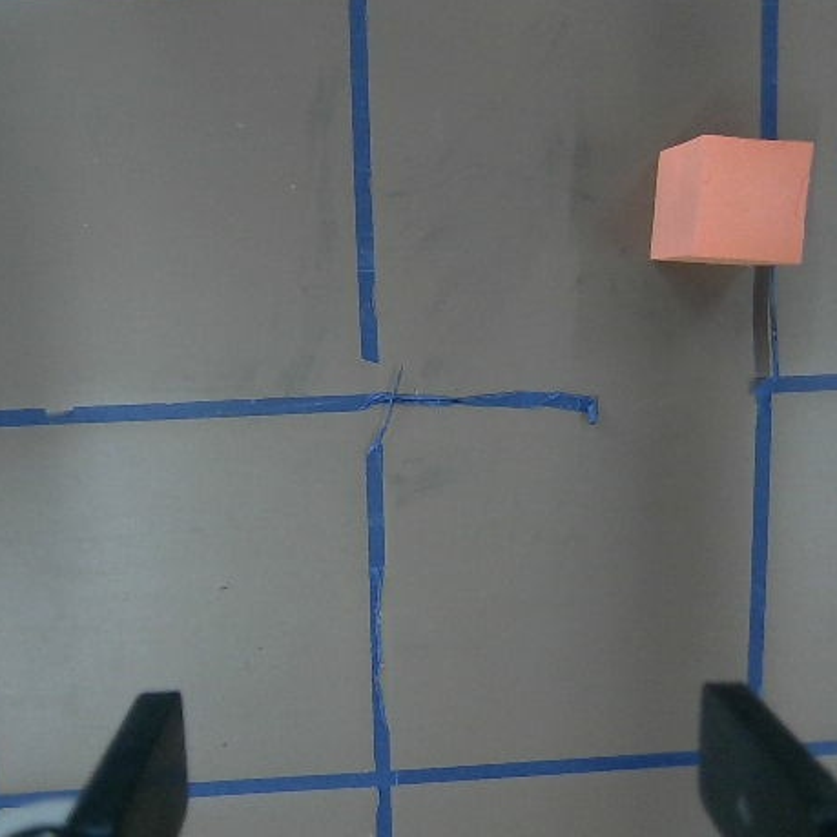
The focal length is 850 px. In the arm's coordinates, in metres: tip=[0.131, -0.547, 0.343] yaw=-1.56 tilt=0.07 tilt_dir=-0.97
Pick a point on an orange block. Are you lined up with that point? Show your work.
Orange block: at (732, 194)
Spot straight below the gripper: (365, 462)
Error right in the image ≈ 0.193 m
Error up in the image ≈ 0.143 m
Image right, in the arm's axes = (cos(yaw), sin(yaw)) = (cos(-1.56), sin(-1.56)) = (0.011, -1.000)
Image up, in the arm's axes = (-sin(yaw), cos(yaw)) = (1.000, 0.011)
Move = error right × image right + error up × image up = 0.193 × (0.011, -1.000) + 0.143 × (1.000, 0.011) = (0.145, -0.191) m
Goal = tip + move = (0.131, -0.547) + (0.145, -0.191) = (0.276, -0.738) m
Length of the move = √(0.145² + (-0.191)²) = 0.240 m
Lined up (within 0.02 m)? 0.240 ≥ 0.02, so no
